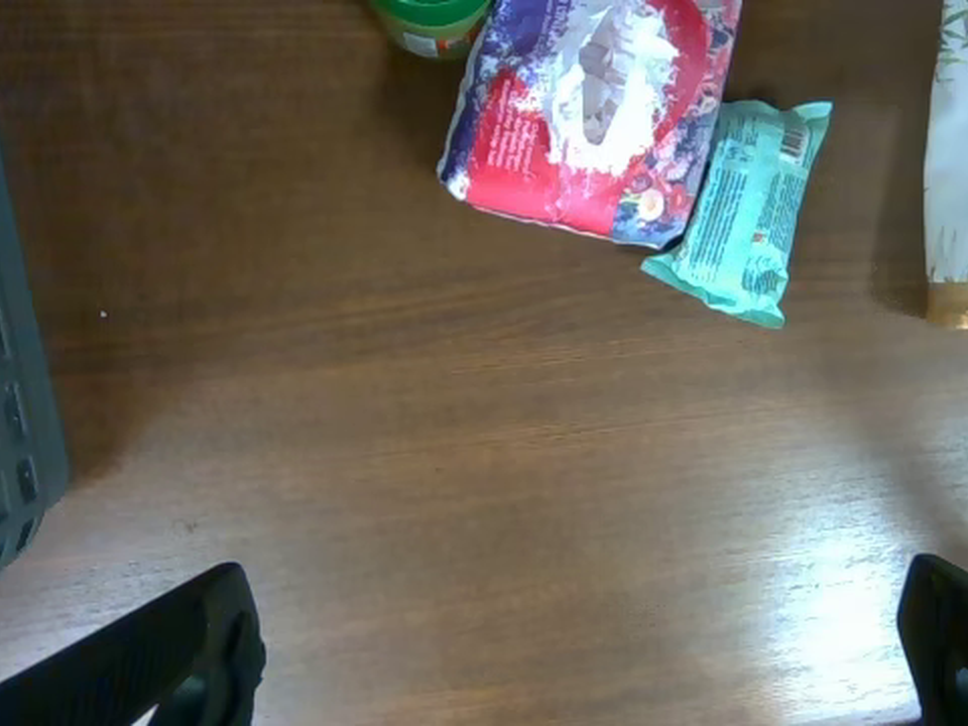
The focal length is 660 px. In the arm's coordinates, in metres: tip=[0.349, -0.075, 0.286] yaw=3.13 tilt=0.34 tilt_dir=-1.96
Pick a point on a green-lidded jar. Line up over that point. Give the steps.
Green-lidded jar: pixel (448, 29)
Going straight down, the gripper lands at: (518, 351)
Gap right in the picture: about -0.033 m
Gap up in the picture: about 0.157 m
Picture right, in the arm's axes = (cos(yaw), sin(yaw)) = (cos(3.13), sin(3.13)) = (-1.000, 0.012)
Picture up, in the arm's axes = (-sin(yaw), cos(yaw)) = (-0.012, -1.000)
Move = gap right * picture right + gap up * picture up = -0.033 * (-1.000, 0.012) + 0.157 * (-0.012, -1.000) = (0.031, -0.157) m
Goal = tip + move = (0.349, -0.075) + (0.031, -0.157) = (0.380, -0.232) m
Length of the move = sqrt(0.031^2 + (-0.157)^2) = 0.160 m
Lined up before the move (within 0.02 m)? 0.160 >= 0.02, so no
